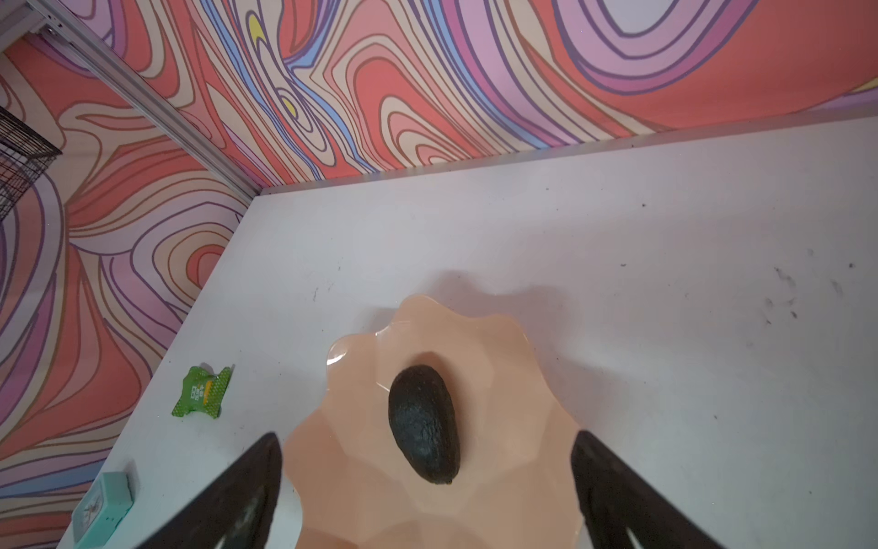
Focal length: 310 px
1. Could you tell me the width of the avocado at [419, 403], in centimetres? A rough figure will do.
about 6 centimetres
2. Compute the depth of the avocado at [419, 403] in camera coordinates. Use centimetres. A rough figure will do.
about 27 centimetres
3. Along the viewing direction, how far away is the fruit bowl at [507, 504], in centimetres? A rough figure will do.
about 24 centimetres
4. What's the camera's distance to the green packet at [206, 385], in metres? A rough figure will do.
about 0.45 metres
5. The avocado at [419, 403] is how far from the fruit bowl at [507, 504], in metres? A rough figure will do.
about 0.10 metres
